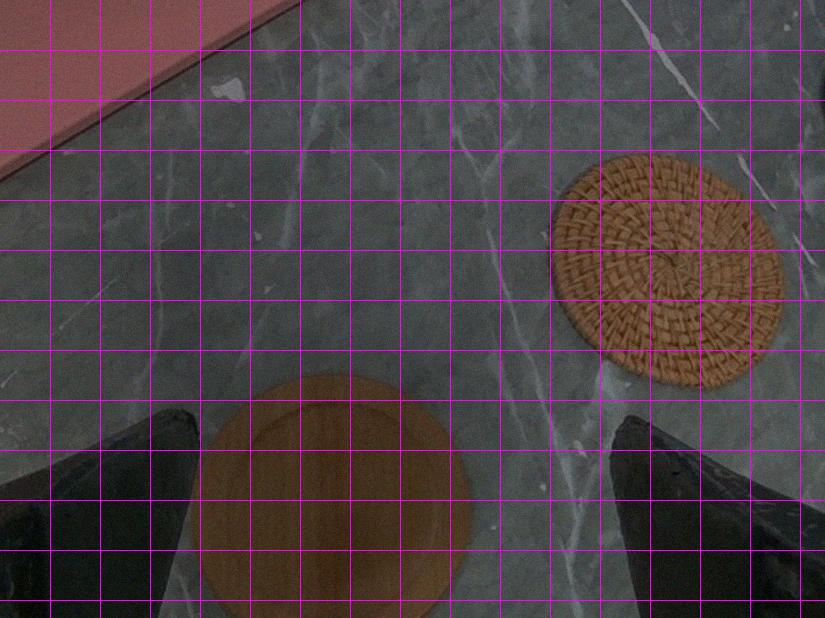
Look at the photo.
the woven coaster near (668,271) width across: 10.1 cm
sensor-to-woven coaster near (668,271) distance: 28.9 cm
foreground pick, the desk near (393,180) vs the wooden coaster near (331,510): the wooden coaster
